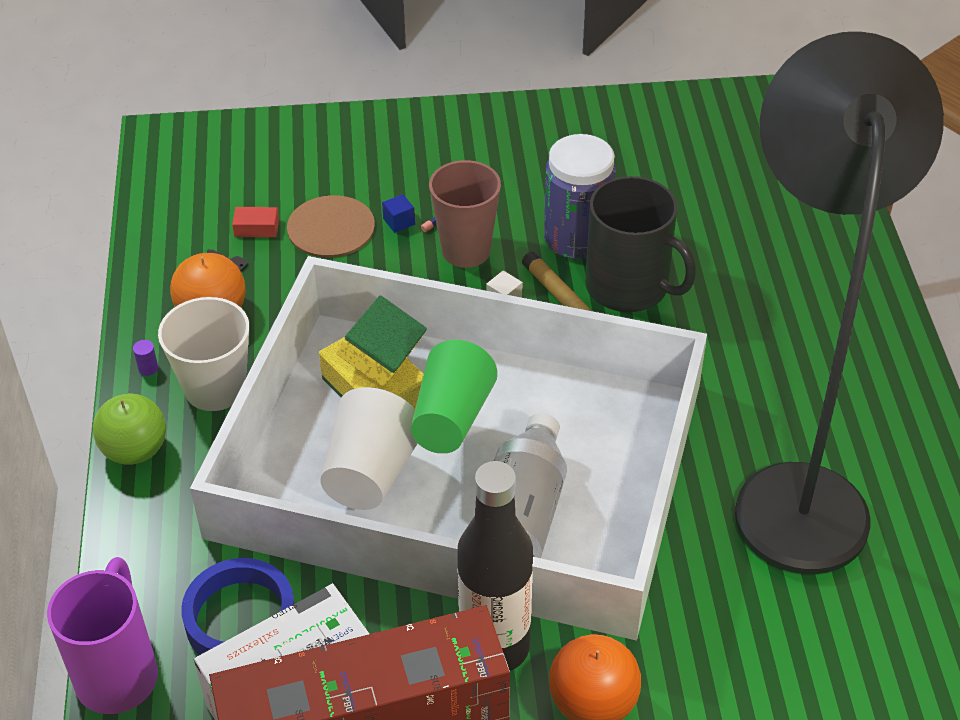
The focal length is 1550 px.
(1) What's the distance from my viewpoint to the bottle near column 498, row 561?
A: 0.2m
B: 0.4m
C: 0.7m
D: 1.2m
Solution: D
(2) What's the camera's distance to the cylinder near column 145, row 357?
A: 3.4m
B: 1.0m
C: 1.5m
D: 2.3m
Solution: C
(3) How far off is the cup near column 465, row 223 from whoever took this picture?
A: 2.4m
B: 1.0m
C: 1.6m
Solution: C
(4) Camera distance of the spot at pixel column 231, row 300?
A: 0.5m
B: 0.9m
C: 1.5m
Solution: C
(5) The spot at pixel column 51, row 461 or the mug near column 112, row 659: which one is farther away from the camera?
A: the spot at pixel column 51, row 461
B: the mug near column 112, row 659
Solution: A
